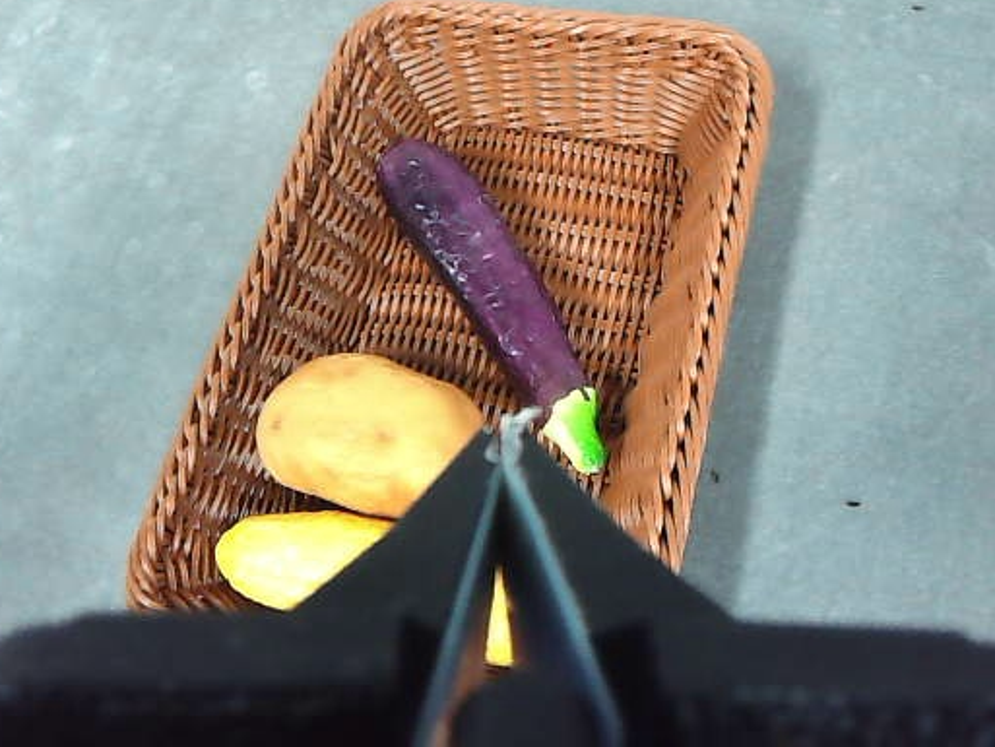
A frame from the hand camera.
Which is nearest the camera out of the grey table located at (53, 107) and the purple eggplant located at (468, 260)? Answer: purple eggplant
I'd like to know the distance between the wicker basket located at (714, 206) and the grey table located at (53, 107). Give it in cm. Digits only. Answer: 37
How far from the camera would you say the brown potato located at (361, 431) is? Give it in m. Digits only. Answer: 0.31
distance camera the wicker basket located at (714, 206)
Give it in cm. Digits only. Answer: 34
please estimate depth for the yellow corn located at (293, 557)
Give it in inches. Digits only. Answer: 12
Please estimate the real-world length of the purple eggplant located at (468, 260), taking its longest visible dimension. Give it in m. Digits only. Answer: 0.15
